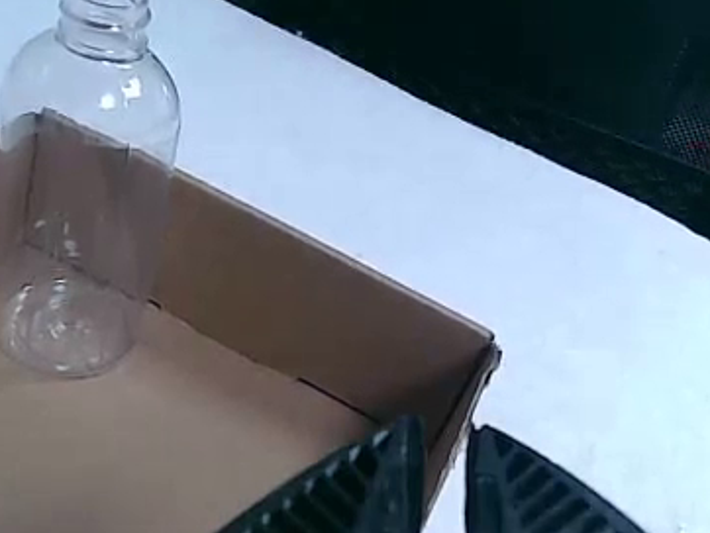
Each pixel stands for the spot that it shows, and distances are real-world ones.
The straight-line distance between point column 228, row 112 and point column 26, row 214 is 7 in.
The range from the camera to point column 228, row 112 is 16 in.
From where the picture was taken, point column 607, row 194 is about 18 in away.
